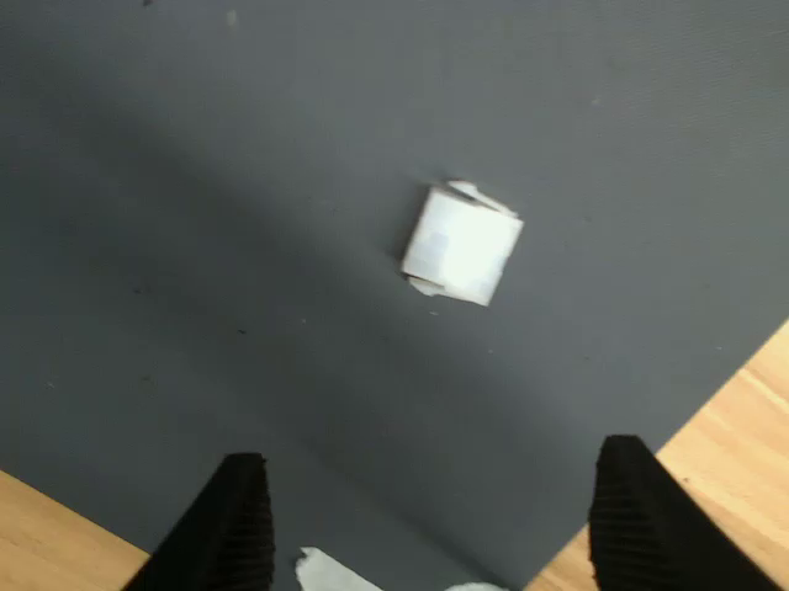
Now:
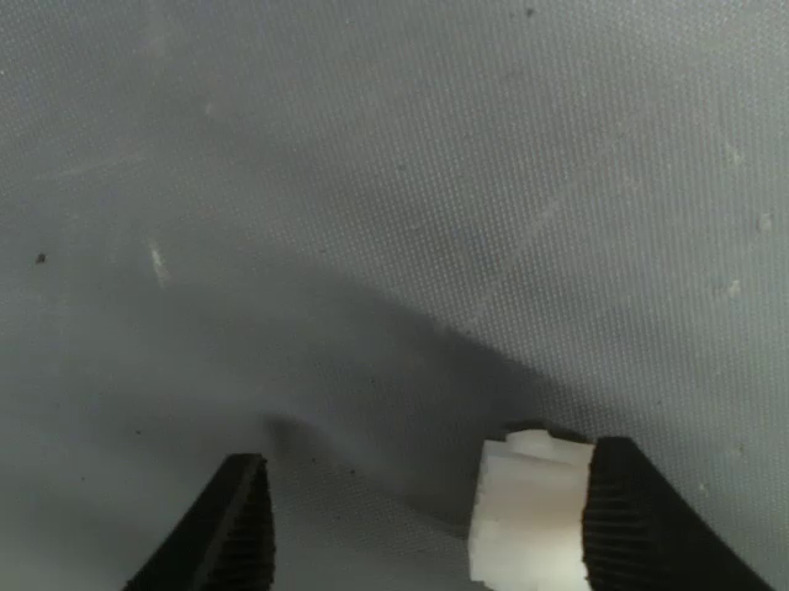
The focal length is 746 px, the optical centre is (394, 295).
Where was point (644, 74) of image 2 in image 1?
out of view
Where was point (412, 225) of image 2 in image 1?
[404, 31]
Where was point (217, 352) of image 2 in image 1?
[255, 105]
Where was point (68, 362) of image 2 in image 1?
[142, 97]
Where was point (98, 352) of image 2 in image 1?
[167, 92]
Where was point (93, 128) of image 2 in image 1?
out of view
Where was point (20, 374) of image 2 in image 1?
[101, 102]
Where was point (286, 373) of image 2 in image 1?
[299, 128]
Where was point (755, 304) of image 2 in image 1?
[592, 116]
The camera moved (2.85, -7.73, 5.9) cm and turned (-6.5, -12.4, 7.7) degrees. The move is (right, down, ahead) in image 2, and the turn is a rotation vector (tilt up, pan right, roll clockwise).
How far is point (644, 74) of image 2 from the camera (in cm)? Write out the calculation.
In image 1: out of view, so can't triangulate
Depth ~ 10.1 cm
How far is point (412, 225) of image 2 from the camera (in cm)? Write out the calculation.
In image 1: (404, 31)
Lens distortion: small
With the camera's turn undone = (404, 31) rotated by (6.5, 12.4, -7.7) degrees = (528, -86)
Shift in y = -86 - 225 = -311 px
Pixels from centre = -86 - 295 = -381 px
Depth = (focal length * move down - pixels from centre * move ahead) / shift = (746 * (-7.73) - (-381) * 5.9) / (-311) = (-5766.58 - (-2247.9)) / (-311) = -3518.68 / (-311) = 11.3 cm
